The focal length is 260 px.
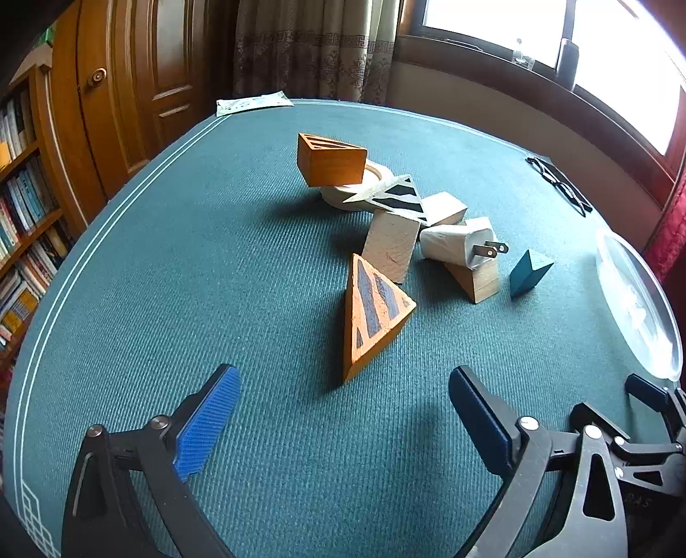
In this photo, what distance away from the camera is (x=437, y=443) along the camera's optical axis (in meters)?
0.104

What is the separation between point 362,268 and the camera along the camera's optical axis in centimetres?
12.7

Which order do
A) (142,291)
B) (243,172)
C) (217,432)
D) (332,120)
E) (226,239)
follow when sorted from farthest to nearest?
1. (332,120)
2. (243,172)
3. (226,239)
4. (142,291)
5. (217,432)

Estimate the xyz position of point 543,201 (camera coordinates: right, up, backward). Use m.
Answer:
(0.291, 0.131, -0.286)

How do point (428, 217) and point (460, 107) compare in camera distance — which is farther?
point (460, 107)

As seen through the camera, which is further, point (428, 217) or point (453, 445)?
point (428, 217)

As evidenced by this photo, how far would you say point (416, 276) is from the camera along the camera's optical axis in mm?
166

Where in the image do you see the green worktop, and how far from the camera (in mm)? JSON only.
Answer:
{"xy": [193, 265], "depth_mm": 153}

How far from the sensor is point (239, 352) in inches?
4.82

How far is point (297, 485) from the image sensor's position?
88 mm

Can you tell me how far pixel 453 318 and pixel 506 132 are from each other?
0.787 meters

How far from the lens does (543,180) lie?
0.345 metres

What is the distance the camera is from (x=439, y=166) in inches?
11.08

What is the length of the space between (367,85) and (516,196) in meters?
0.723

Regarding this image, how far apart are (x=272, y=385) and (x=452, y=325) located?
0.104 m

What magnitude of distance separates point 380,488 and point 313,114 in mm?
473

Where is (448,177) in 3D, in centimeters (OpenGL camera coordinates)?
(12.0, 12.9, -26.5)

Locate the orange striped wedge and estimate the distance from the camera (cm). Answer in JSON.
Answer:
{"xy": [373, 310], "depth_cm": 11.3}

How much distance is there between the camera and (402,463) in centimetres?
9.7
